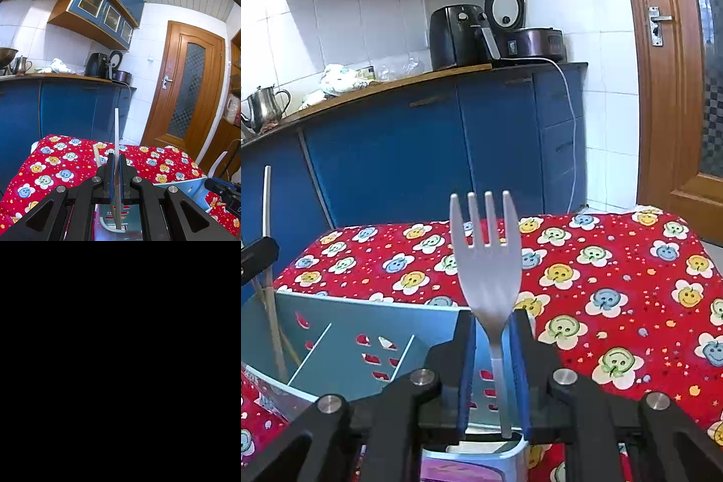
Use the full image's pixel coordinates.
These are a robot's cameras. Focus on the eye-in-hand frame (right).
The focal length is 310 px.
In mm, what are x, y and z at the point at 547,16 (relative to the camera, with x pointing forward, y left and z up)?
(1188, -313, 1107)

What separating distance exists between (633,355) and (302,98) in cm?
123.4

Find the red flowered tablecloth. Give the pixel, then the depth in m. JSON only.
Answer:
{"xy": [639, 294], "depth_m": 0.260}

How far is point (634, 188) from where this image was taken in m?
1.368

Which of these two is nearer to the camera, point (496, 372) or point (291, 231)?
point (496, 372)

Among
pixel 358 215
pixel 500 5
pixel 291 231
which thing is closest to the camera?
pixel 291 231

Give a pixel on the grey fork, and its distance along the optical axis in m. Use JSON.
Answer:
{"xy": [487, 255], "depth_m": 0.131}

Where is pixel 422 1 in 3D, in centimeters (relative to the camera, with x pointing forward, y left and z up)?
(107.6, 28.1, 109.9)

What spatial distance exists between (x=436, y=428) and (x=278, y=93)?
1140 mm

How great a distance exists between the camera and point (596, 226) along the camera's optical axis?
0.368 metres

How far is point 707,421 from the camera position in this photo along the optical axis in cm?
14.7

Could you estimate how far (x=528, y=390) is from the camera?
0.073m

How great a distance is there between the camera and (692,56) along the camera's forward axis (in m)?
0.834

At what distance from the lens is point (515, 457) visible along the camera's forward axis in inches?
4.44

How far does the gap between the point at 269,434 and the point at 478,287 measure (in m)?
0.239

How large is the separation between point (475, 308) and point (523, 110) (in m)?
1.066

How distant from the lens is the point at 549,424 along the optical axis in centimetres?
6.3

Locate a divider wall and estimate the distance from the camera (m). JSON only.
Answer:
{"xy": [309, 357], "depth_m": 0.149}

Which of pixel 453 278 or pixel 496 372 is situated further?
pixel 453 278

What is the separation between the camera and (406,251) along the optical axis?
1.287 feet
